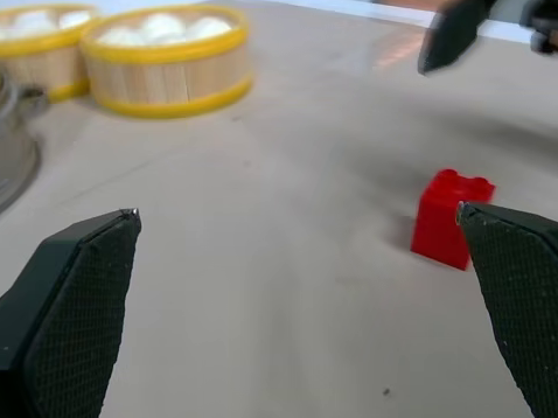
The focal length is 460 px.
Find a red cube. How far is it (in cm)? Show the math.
Position in the image: (438, 241)
Edge pixels: (435, 259), (463, 177)
Span in pixels = sqrt((463 - 435)^2 + (259 - 177)^2) = 87 px
True span ≈ 4.3 cm
Depth = focal length * true span / span in pixels = 460 * 4.3 / 87 = 22.7 cm
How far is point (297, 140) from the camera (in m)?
0.356
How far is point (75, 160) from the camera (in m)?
0.338
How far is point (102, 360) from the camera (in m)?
0.078
